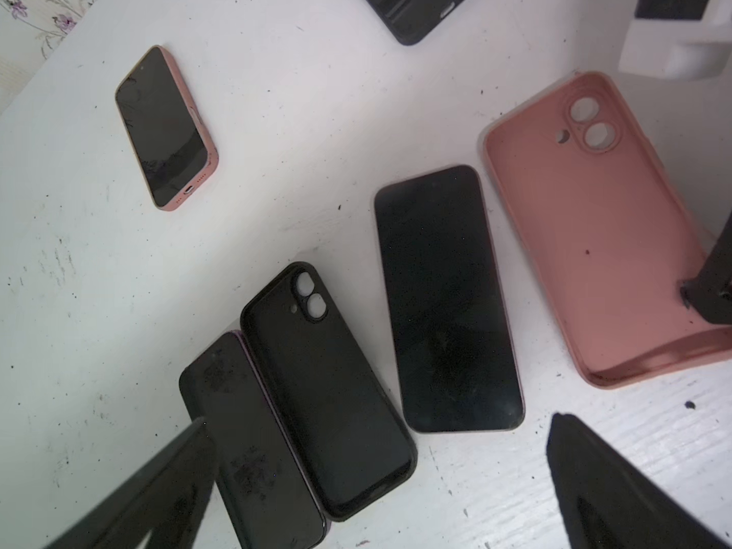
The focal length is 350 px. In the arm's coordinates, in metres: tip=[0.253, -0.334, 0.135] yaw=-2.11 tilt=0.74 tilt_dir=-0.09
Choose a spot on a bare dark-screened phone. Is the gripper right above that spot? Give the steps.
Bare dark-screened phone: at (448, 299)
Going straight down, the gripper lands at: (456, 369)
Error right in the picture ≈ -0.003 m
Error up in the picture ≈ 0.038 m
Picture right, in the arm's axes = (cos(yaw), sin(yaw)) = (cos(-2.11), sin(-2.11)) = (-0.513, -0.858)
Picture up, in the arm's axes = (-sin(yaw), cos(yaw)) = (0.858, -0.513)
Move = error right × picture right + error up × picture up = -0.003 × (-0.513, -0.858) + 0.038 × (0.858, -0.513) = (0.034, -0.017) m
Goal = tip + move = (0.253, -0.334) + (0.034, -0.017) = (0.287, -0.351) m
Length of the move = √(0.034² + (-0.017)²) = 0.038 m
Lined up (within 0.02 m)? 0.038 ≥ 0.02, so no
